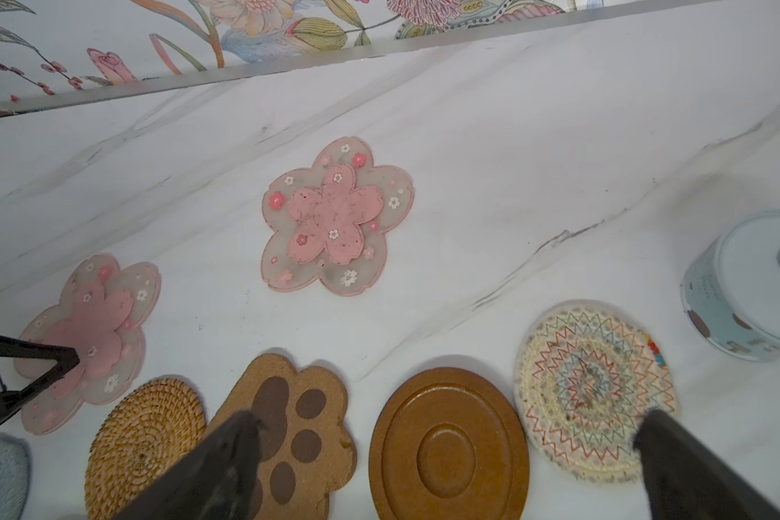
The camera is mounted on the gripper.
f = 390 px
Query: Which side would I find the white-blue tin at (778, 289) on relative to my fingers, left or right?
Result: right
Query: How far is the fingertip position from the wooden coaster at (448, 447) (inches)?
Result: 7.7in
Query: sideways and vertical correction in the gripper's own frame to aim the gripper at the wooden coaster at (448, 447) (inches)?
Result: 0.2in right and 6.5in down
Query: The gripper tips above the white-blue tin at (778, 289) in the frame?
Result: no
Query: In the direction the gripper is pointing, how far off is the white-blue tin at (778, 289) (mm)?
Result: 108mm
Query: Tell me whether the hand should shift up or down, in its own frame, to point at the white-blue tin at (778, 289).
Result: down
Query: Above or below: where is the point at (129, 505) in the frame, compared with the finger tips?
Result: below
